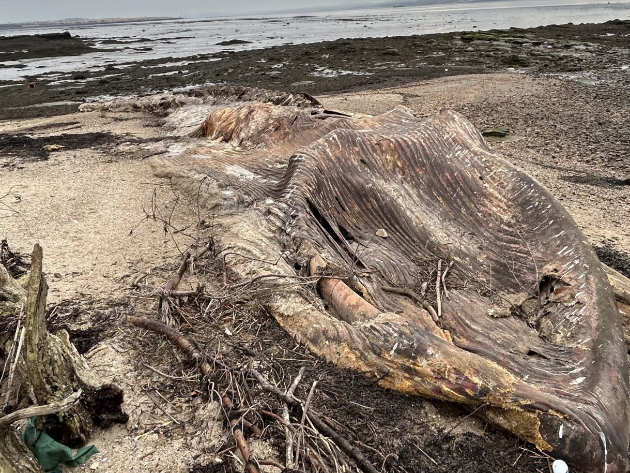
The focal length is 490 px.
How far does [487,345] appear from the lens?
3.24m

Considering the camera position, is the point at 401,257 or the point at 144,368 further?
the point at 401,257

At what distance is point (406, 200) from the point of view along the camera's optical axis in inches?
184

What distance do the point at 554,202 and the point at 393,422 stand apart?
99.8 inches

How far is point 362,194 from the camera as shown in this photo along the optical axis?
15.4 feet

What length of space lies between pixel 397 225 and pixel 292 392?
2.12 m

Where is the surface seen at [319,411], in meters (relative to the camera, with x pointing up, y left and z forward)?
(-1.02, -0.02, 2.85)

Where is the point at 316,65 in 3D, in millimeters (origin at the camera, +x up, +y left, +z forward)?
(8108, -47, 23643)

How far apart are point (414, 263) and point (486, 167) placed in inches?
53.3

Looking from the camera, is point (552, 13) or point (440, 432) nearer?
point (440, 432)

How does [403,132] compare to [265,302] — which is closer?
[265,302]

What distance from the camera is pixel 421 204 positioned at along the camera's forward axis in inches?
185

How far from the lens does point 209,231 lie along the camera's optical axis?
4.92 meters

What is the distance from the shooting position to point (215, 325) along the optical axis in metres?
3.62

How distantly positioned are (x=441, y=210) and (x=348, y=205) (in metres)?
0.88

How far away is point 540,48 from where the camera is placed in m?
25.7

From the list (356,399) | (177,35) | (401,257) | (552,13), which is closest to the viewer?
(356,399)

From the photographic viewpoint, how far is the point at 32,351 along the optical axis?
7.70 ft

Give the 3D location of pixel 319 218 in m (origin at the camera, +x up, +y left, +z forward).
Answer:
(0.16, -0.04, 4.50)

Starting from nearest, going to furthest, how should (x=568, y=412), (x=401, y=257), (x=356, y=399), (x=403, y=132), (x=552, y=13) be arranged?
(x=568, y=412), (x=356, y=399), (x=401, y=257), (x=403, y=132), (x=552, y=13)

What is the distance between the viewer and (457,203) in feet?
15.3

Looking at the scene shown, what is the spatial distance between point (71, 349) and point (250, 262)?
155 centimetres

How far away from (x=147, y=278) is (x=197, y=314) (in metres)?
1.18
